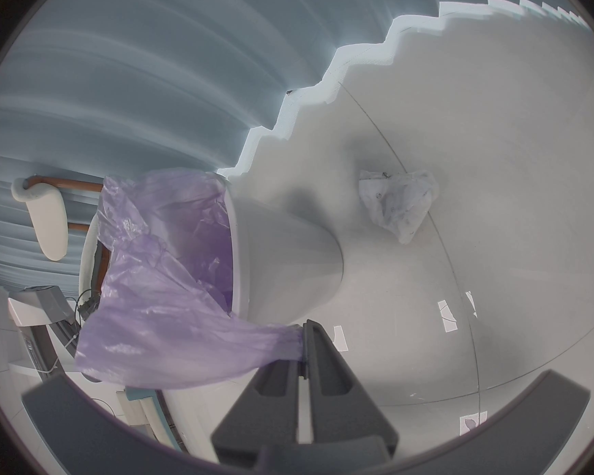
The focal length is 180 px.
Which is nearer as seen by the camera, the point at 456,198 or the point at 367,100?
the point at 456,198

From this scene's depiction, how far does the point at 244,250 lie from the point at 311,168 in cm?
32.0

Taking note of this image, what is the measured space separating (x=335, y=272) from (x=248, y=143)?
0.54 m

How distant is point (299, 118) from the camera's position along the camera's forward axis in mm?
429

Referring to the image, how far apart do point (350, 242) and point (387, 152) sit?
18.3 cm

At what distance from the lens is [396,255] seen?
0.27 meters

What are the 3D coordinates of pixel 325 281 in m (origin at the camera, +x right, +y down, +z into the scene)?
(0.042, 0.066, 0.263)

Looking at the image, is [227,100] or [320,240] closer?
[320,240]

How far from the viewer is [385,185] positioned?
0.24 metres

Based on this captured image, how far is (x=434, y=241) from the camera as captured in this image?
0.23m

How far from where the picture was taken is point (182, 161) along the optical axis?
537mm

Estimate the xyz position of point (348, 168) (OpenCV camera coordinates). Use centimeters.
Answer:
(10.3, -13.9, 33.4)

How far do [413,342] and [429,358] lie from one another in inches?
1.58

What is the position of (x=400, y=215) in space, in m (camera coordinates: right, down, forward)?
(0.142, -0.031, 0.220)

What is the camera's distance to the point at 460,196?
0.661 feet

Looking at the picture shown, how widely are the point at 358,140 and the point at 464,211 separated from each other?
0.24 m

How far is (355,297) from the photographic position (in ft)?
0.99

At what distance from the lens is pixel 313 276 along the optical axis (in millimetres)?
231

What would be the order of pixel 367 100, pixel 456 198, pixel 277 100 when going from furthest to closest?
pixel 277 100, pixel 367 100, pixel 456 198

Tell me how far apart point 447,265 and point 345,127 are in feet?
1.10

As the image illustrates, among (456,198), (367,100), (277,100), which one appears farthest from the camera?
(277,100)

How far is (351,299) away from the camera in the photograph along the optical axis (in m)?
0.30

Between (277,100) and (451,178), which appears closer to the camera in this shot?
(451,178)
